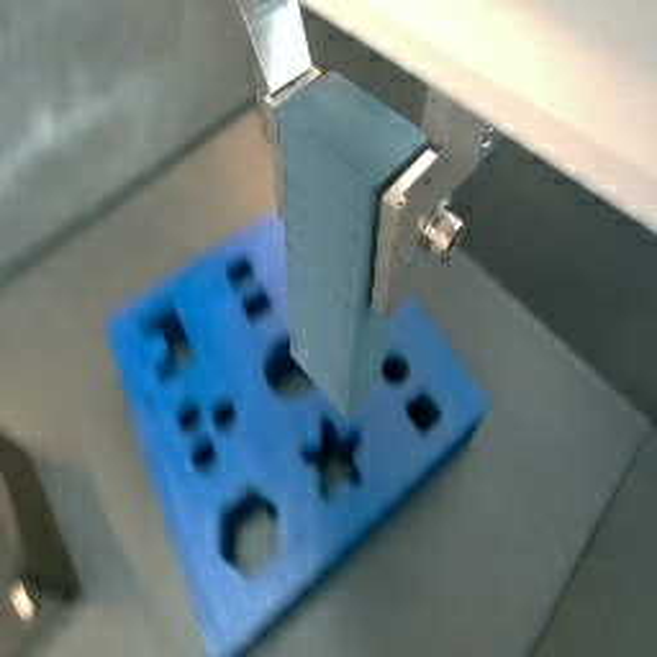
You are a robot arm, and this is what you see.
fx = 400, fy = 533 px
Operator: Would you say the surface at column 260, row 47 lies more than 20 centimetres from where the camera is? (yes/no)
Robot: no
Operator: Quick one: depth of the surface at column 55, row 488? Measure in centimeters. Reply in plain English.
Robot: 33.4 centimetres.
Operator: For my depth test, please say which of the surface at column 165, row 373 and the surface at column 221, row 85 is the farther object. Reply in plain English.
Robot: It's the surface at column 221, row 85.
